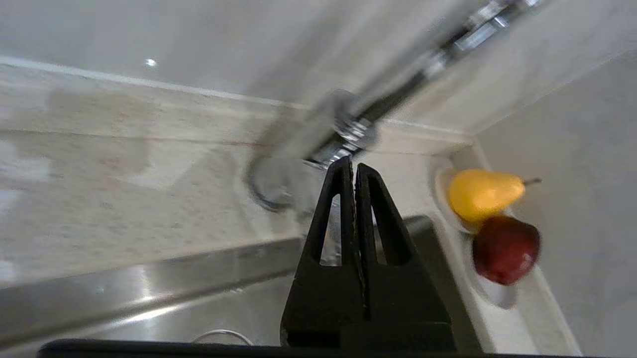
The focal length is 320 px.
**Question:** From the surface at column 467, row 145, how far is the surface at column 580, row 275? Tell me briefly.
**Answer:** 248 mm or so.

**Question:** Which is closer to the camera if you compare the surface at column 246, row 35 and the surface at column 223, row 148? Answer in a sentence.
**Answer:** The surface at column 246, row 35 is closer to the camera.

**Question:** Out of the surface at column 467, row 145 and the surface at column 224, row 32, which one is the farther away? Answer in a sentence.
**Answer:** I think the surface at column 467, row 145.

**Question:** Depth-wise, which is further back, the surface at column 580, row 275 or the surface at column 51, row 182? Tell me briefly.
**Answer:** The surface at column 580, row 275, by depth.

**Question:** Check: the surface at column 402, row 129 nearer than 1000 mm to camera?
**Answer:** yes

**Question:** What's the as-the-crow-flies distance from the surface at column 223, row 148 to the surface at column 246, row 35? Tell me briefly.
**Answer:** Just about 101 mm.

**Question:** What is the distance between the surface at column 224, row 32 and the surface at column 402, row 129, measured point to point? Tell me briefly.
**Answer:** Approximately 283 mm.

